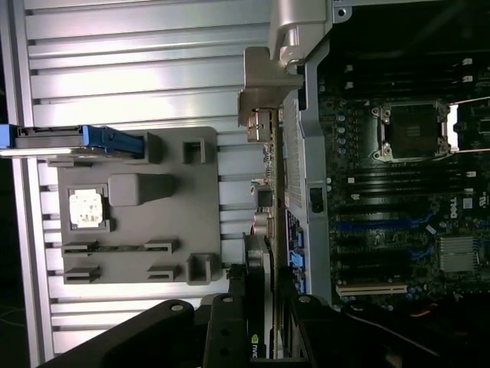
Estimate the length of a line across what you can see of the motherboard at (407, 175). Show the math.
Physical size ≈ 30.4 cm
Opposite edges: (403, 60), (412, 299)
Apparent size = √((412 - 403)² + (299 - 60)²) = 239 px
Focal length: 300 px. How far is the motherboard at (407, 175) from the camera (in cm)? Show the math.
Depth = focal length × physical size / apparent size = 300 × 30.4 / 239 = 38.2 cm
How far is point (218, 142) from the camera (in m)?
0.406
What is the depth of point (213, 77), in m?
0.401
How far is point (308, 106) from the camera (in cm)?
24.9
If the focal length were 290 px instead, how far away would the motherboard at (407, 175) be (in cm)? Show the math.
Depth = focal length × physical size / apparent size = 290 × 30.4 / 239 = 36.9 cm
